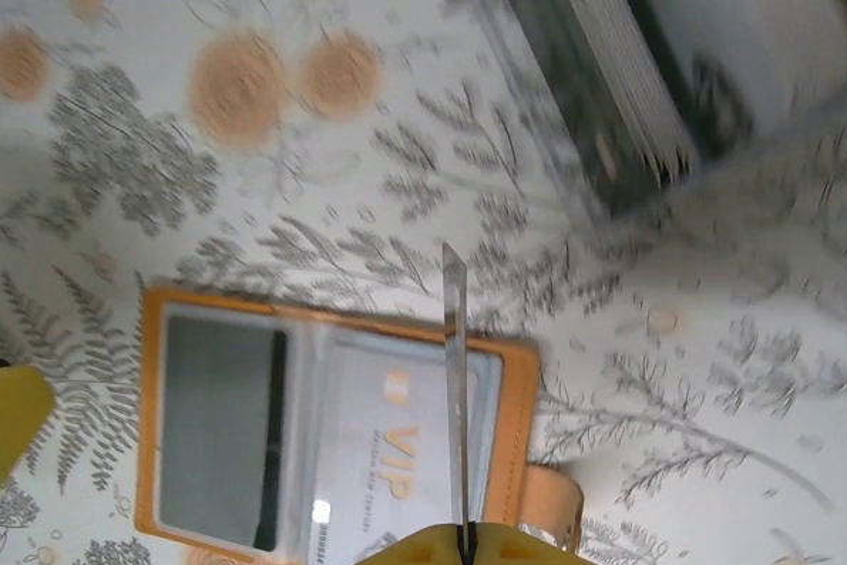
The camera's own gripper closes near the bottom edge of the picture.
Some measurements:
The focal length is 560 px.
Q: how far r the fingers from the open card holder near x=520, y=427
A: About 94 millimetres.
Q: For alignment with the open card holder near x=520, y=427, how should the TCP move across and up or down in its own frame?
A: 20 millimetres right and 33 millimetres down.
